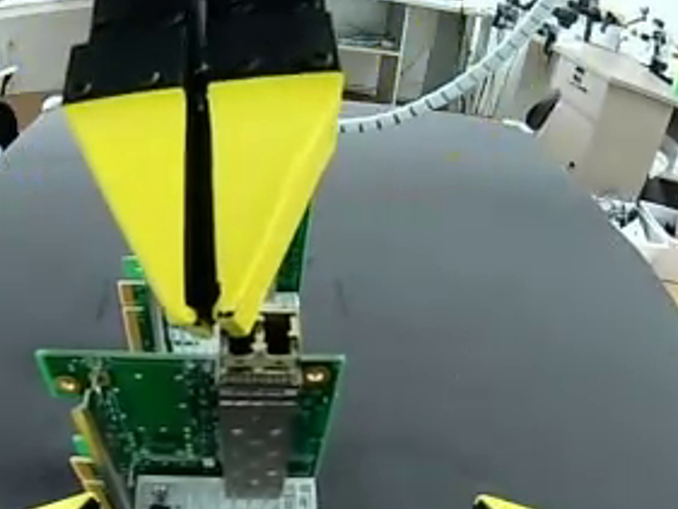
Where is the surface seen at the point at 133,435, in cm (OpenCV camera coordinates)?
(-4.9, 4.3, 11.0)

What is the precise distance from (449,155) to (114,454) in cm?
54.3

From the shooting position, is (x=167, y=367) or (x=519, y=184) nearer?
(x=167, y=367)

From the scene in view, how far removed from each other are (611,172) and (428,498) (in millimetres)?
2045

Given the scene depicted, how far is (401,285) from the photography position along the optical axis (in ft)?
1.22

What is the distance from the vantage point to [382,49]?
255.5 centimetres

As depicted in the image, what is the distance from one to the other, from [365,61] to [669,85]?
5.515 feet

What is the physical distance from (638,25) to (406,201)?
2.91 metres

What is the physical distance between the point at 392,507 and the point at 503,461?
7.4cm

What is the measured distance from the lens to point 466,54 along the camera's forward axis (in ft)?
8.37

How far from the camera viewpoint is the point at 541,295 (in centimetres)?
39.1

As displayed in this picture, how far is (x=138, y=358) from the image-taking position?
96 mm

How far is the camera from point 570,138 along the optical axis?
6.200 ft

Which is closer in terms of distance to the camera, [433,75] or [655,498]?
[655,498]

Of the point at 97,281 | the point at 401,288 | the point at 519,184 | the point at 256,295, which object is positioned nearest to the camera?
the point at 256,295

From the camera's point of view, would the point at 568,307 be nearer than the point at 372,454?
No

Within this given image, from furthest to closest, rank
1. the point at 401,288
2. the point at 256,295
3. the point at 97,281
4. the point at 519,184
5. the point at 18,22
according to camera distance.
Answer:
the point at 18,22, the point at 519,184, the point at 401,288, the point at 97,281, the point at 256,295

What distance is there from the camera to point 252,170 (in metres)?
0.09

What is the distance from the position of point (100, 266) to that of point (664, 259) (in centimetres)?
217.7

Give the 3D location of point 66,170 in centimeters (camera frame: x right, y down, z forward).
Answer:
(-27.0, -9.2, 45.4)

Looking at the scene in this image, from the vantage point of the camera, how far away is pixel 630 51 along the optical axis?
8.229 feet

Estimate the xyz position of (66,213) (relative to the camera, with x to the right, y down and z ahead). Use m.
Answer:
(-0.233, -0.041, 0.392)

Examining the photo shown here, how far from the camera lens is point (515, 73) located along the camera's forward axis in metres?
2.27
